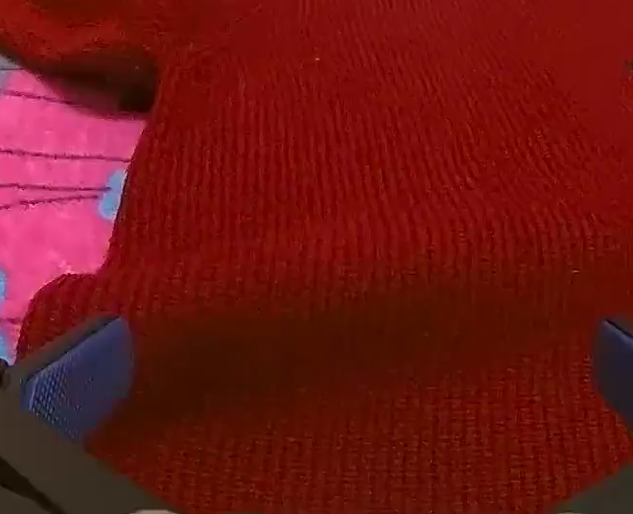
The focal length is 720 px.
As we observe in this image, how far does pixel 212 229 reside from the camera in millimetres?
303

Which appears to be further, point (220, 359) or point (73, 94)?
point (73, 94)

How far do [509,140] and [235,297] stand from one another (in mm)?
183

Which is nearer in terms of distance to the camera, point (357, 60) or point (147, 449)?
point (147, 449)

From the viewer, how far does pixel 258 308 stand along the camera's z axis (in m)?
0.25

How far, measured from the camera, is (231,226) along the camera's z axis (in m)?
0.31

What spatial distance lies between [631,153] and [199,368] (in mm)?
251

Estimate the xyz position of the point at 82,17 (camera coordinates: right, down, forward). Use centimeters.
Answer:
(-14.3, -13.9, 39.6)

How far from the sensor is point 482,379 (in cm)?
26.2

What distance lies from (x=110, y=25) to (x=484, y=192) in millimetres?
226

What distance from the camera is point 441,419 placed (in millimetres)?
253

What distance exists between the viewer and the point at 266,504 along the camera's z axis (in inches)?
9.09

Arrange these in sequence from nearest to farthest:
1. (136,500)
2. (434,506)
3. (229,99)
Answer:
(136,500), (434,506), (229,99)

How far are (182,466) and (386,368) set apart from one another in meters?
0.08

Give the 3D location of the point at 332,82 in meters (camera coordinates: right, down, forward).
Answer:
(0.008, -0.093, 0.376)

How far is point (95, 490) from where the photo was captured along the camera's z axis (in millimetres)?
70

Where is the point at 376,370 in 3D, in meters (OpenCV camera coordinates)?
(0.021, 0.041, 0.257)

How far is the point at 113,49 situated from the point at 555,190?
0.24 meters

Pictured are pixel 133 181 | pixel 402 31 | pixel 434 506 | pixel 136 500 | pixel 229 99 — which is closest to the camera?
pixel 136 500

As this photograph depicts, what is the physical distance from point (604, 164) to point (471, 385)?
155 millimetres

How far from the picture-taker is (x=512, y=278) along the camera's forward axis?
27.0 centimetres

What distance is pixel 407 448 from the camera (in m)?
0.25
